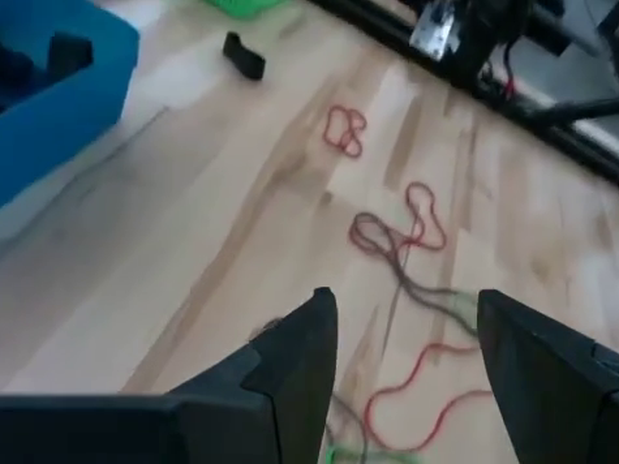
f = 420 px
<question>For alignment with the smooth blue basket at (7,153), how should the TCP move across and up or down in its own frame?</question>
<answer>It's 198 millimetres to the left and 21 millimetres up in the gripper's frame.</answer>
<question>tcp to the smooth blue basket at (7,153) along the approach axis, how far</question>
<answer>I'd say 119 millimetres.</answer>
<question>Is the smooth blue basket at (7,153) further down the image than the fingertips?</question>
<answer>No.</answer>
